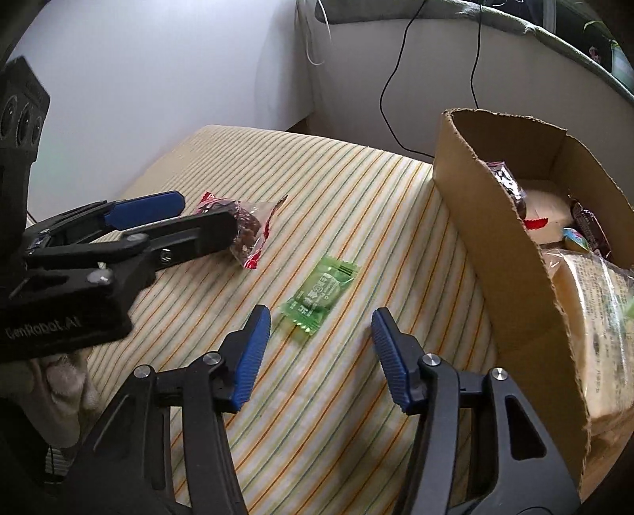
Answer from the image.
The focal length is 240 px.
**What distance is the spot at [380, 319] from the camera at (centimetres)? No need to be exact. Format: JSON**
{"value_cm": 10}

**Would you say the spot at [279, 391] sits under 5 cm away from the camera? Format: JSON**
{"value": false}

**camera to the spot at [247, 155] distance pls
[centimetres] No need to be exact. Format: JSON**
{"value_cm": 23}

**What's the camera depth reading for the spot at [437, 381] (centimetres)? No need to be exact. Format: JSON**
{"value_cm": 6}

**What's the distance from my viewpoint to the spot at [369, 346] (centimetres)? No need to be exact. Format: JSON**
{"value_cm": 12}

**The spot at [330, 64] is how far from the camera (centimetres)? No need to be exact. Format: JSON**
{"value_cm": 42}

